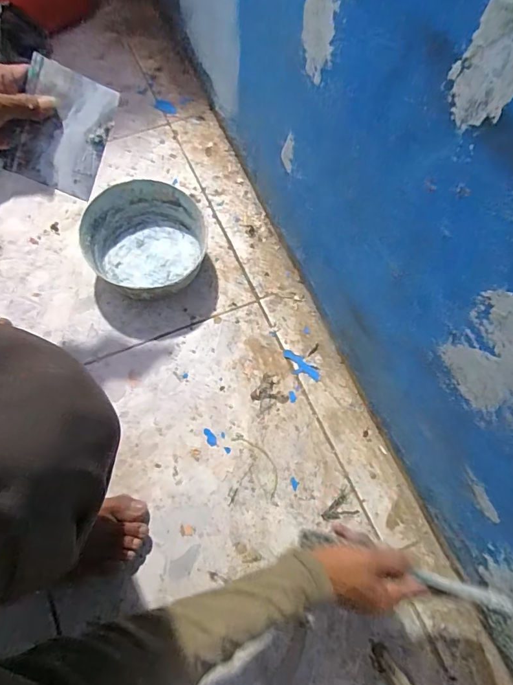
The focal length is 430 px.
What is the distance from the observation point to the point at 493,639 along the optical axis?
507 millimetres

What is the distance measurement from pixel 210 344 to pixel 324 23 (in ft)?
1.319

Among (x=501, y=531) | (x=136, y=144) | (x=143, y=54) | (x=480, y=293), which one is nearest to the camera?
(x=480, y=293)

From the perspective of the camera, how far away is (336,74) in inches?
16.97

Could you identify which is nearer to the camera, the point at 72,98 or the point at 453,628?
the point at 72,98

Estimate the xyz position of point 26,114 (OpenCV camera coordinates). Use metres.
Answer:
(-0.236, -0.232, 0.433)

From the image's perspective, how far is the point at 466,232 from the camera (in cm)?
34.3

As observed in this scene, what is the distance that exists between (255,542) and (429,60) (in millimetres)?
523

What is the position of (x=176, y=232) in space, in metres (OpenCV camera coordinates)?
(-0.134, -0.184, 0.714)

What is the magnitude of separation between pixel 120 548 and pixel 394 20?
589 millimetres

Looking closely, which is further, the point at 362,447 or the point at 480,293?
the point at 362,447

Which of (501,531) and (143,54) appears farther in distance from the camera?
(143,54)

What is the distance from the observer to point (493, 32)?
10.78 inches

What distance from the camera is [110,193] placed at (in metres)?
0.650

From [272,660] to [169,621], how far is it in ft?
0.691

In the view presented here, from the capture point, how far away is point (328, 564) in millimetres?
411

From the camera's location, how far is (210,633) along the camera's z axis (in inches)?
13.89

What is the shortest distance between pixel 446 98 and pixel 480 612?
552 mm

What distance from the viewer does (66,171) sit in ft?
1.547

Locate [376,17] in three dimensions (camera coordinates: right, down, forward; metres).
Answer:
(0.098, -0.267, 0.366)

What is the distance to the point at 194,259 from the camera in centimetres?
69.5

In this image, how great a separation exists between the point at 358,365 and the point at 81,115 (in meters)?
0.465

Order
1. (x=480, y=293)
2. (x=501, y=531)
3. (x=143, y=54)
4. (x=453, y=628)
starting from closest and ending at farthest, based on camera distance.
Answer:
(x=480, y=293) → (x=501, y=531) → (x=453, y=628) → (x=143, y=54)
